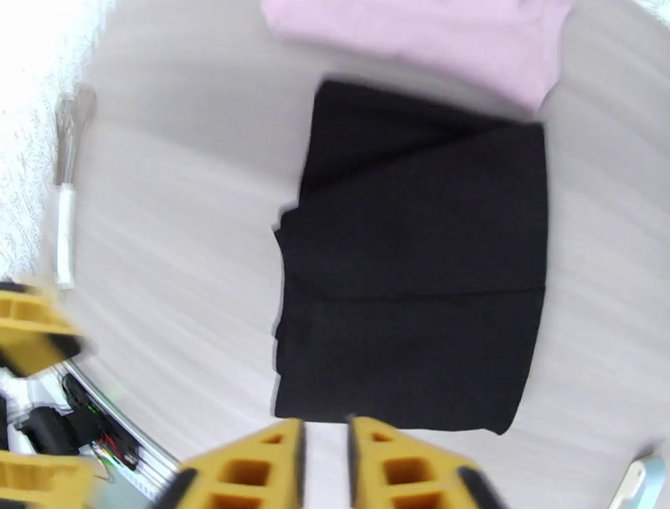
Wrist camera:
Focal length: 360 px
what is distance of point <301, 257> to the camera
(a) 0.265 m (b) 0.163 m (c) 0.431 m
Answer: a
Estimate how far from the lens point <122, 53> is.
(a) 0.118 m (b) 0.205 m (c) 0.356 m (d) 0.068 m
Answer: c
Could you figure out which of point <508, 33> and point <172, 382> is farther away?
(a) point <172, 382> (b) point <508, 33>
Answer: a
Which of these two is further from the camera: point <543, 393>, point <221, 15>?
(a) point <543, 393> (b) point <221, 15>
Answer: b
